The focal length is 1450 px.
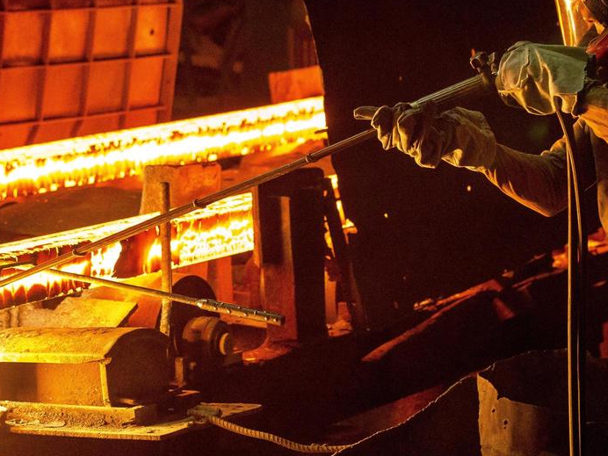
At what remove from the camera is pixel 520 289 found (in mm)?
5284

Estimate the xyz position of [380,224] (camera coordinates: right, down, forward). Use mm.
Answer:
(241, -11, 4620)

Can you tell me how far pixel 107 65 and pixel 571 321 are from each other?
4010 mm

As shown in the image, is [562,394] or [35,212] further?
[35,212]

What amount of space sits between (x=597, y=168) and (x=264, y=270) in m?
1.35

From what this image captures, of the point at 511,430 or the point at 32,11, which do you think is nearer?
the point at 511,430

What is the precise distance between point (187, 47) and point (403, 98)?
7651 mm

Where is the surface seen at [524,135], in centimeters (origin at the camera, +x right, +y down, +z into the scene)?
(76, -32, 508)

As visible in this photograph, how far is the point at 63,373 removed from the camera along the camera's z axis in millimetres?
3675

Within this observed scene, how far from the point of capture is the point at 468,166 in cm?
342

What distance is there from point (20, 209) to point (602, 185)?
2.85 meters

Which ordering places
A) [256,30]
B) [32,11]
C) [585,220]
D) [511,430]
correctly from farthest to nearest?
[256,30] > [32,11] > [511,430] > [585,220]

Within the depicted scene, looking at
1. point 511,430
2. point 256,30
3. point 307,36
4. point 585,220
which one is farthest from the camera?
point 256,30

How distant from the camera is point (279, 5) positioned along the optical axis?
34.2ft

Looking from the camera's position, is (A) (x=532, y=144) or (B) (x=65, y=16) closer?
(A) (x=532, y=144)

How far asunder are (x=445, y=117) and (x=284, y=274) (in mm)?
1204

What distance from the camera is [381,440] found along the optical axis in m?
3.42

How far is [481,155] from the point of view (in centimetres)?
341

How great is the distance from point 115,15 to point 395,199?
2.61 metres

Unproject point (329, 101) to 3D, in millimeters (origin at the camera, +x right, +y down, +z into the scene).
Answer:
(77, -393, 4511)

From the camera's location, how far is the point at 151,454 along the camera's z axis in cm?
397

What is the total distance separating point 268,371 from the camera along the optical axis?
436cm

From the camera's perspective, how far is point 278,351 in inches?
175
